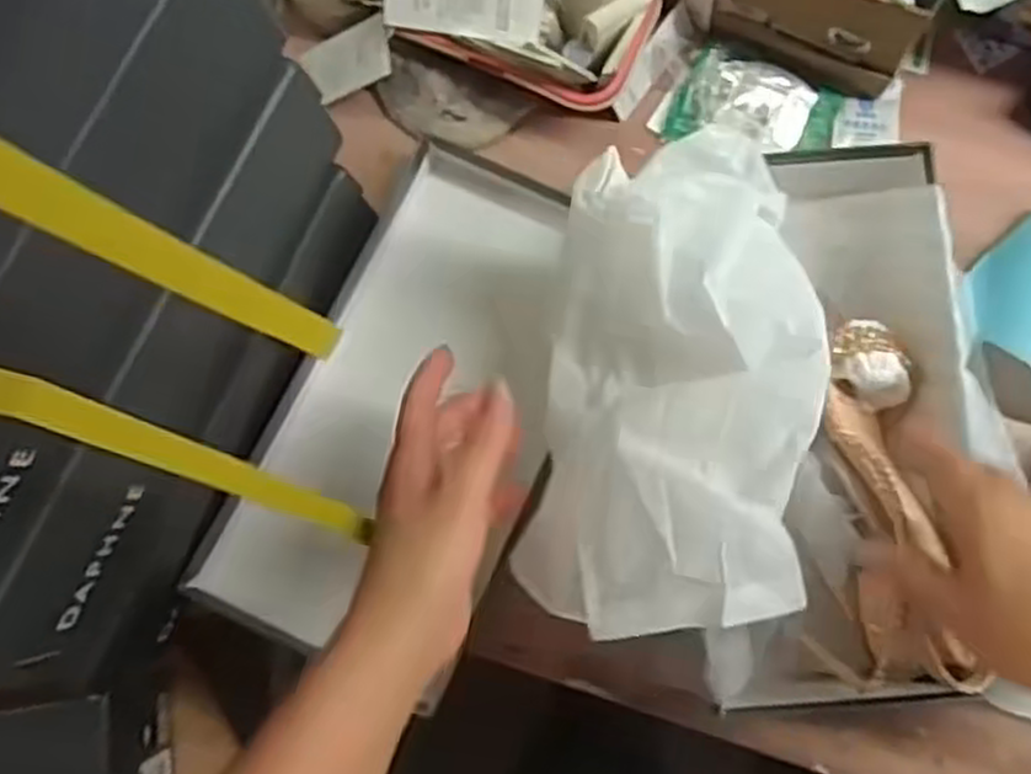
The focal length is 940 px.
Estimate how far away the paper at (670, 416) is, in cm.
47.9
